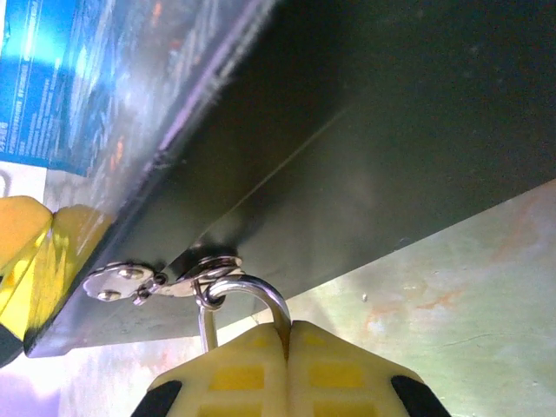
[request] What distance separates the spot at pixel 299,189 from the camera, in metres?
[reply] It's about 0.062m away.
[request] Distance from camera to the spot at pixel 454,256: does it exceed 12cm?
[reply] no
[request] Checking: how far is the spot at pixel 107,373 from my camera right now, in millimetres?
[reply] Estimated at 345mm.
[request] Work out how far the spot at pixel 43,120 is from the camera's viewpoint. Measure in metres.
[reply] That's 0.268m.
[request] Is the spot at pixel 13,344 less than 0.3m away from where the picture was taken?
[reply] yes
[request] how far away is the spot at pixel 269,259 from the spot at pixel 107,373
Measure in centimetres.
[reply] 34.3cm or so.
